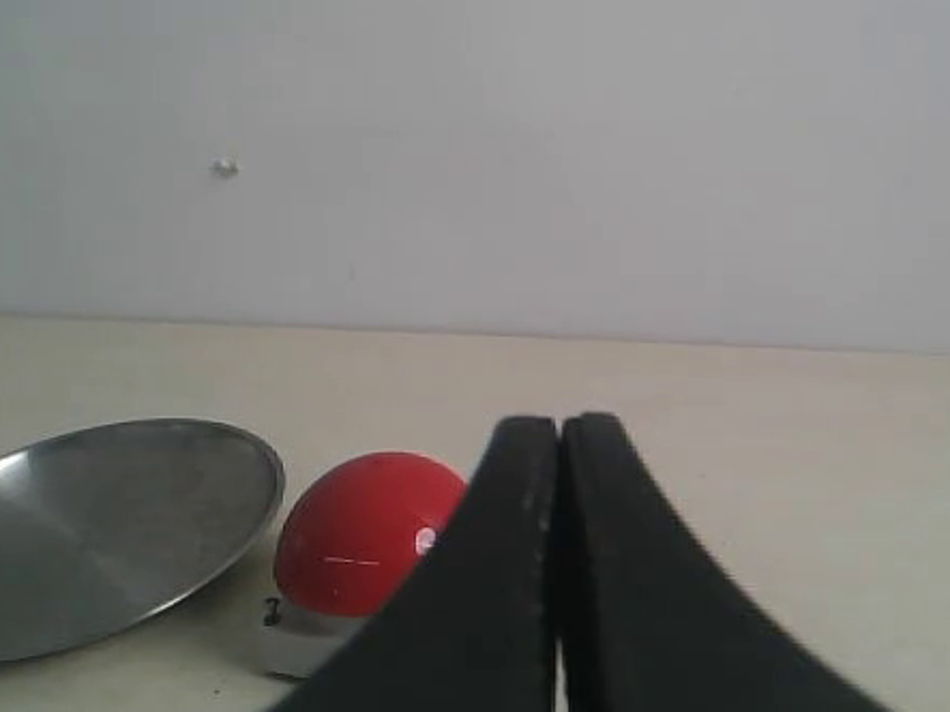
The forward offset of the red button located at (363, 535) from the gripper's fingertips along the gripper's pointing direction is 26.6 cm.
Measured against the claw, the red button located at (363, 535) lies left.
